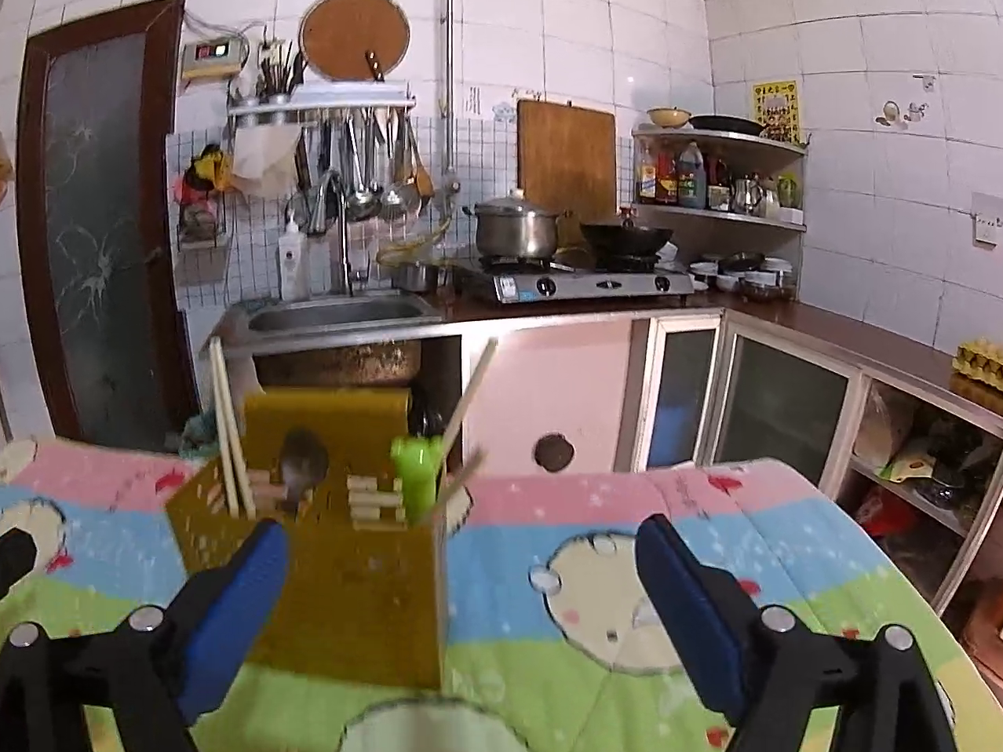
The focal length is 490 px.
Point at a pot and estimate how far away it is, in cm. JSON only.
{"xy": [512, 228], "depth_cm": 128.8}
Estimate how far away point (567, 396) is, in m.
1.376
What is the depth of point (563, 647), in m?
0.278
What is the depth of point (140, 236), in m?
1.283
